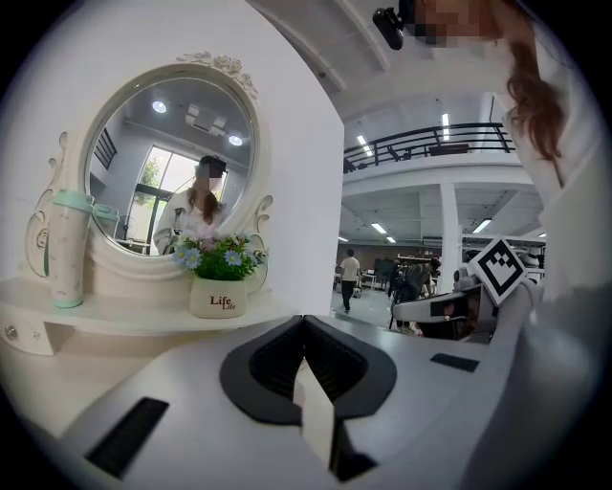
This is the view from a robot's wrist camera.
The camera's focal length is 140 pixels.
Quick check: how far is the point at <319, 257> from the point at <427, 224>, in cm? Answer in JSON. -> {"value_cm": 455.2}
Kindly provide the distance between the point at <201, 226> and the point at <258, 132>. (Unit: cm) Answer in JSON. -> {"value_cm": 34.5}
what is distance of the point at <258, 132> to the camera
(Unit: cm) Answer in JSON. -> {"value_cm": 38.2}
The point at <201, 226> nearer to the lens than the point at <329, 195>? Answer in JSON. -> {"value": true}
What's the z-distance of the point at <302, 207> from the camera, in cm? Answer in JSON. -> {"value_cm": 57.7}
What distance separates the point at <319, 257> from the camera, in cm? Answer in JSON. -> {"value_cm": 69.2}
